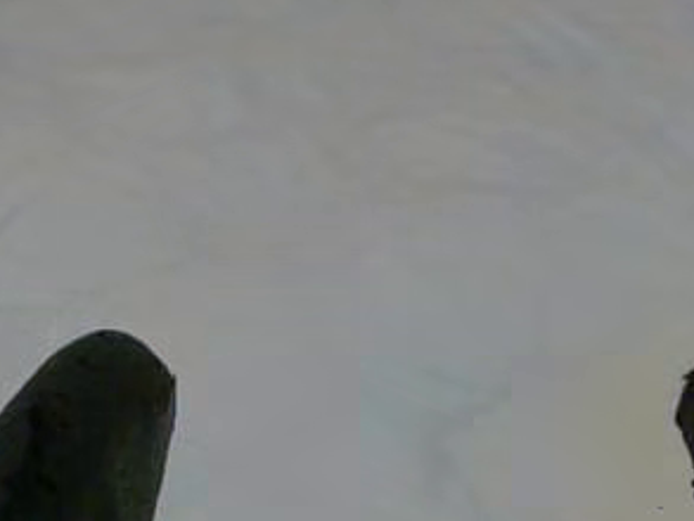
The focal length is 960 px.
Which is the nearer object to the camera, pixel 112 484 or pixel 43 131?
pixel 112 484

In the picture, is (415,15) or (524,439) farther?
(415,15)

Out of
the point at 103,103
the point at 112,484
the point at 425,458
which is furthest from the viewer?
the point at 103,103

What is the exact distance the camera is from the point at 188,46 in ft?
1.89

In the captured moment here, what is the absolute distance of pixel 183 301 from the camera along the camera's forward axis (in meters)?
0.40

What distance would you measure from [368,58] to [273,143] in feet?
0.32

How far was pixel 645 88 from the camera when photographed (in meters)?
0.50

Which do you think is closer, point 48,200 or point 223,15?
point 48,200

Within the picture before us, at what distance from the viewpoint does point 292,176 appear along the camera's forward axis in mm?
469

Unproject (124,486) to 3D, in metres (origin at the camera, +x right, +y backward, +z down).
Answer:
(-0.020, -0.085, 0.020)

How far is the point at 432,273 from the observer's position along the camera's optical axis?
405mm

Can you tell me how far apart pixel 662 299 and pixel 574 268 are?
38 mm

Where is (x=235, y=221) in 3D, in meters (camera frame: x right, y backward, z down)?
(-0.051, -0.443, -0.017)

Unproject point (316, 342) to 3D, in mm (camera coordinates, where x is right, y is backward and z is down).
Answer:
(-12, -379, 33)

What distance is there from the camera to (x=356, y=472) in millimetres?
329

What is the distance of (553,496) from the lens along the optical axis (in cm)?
31.5

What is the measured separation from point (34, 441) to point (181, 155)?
0.42 metres

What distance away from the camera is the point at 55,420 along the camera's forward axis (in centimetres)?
8.1

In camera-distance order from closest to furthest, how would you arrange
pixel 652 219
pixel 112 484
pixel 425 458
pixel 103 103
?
pixel 112 484 → pixel 425 458 → pixel 652 219 → pixel 103 103

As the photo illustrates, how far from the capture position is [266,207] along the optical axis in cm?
44.9

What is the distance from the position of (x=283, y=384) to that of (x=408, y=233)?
10.2 cm

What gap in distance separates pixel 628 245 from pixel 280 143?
0.18 m

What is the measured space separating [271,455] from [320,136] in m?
0.20
